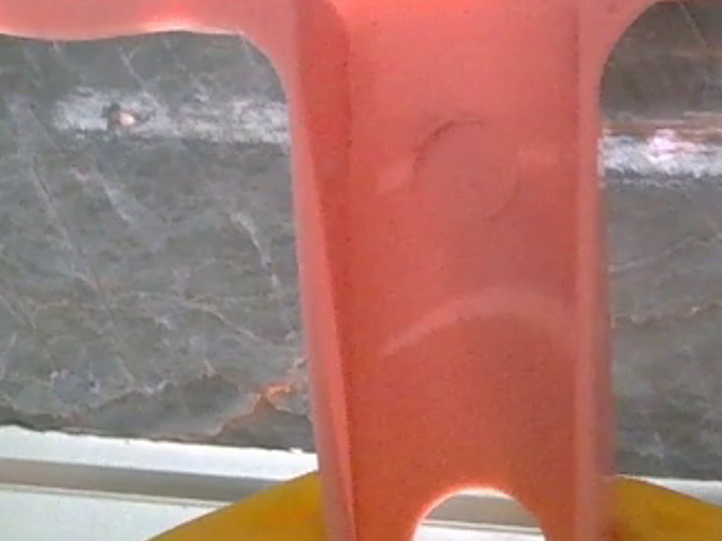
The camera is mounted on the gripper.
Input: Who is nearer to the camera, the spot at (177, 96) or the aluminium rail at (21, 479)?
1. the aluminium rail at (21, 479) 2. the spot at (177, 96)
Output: 2
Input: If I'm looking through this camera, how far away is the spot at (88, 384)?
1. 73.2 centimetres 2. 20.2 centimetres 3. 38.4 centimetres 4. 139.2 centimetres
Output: 2
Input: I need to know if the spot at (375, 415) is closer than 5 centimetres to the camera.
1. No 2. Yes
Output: 1
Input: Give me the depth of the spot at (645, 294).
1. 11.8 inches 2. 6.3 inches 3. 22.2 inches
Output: 2
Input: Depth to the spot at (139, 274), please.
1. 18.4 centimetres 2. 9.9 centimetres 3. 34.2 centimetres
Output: 1
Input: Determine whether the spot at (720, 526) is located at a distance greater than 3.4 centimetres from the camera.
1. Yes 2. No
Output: 1
